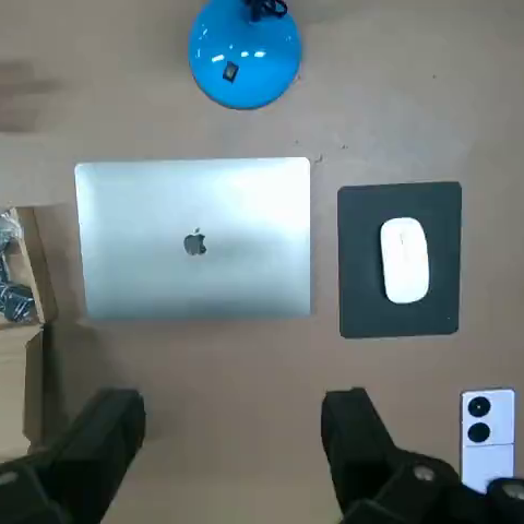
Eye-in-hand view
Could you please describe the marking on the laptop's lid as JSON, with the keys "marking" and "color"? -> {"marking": "apple logo", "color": "dark"}
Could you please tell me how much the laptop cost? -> I'm sorry, but I can't tell the laptop's price from a photo.
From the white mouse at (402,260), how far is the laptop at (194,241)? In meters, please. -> Approx. 0.272 m
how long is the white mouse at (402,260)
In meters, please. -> Approx. 0.114 m
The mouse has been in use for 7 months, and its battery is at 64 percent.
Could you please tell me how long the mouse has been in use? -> The mouse has been in use for 7 months.
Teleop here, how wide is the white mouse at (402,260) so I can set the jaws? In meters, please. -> Approx. 0.060 m
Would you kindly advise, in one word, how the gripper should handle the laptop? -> Gently
